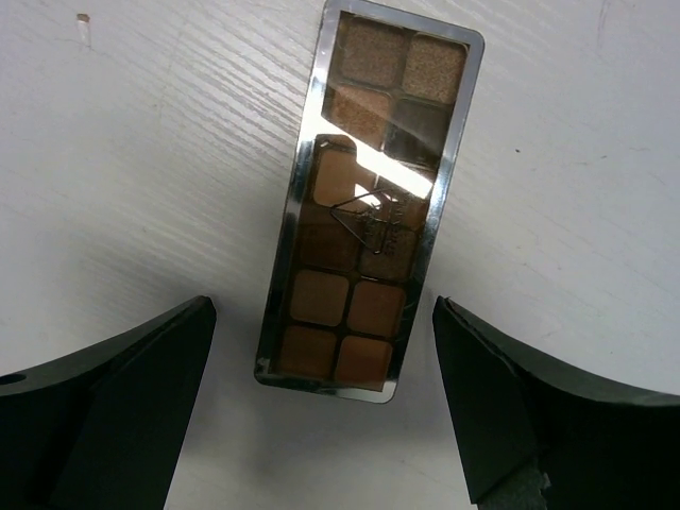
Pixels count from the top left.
fingertips—the palette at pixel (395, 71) distance, in centimeters? Number only.
Answer: 8
